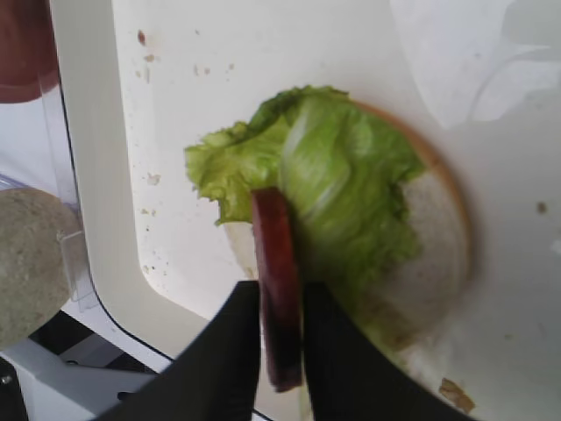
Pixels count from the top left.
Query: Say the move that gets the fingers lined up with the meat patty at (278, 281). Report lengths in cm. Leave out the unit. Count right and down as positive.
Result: (-0.1, -1.8)
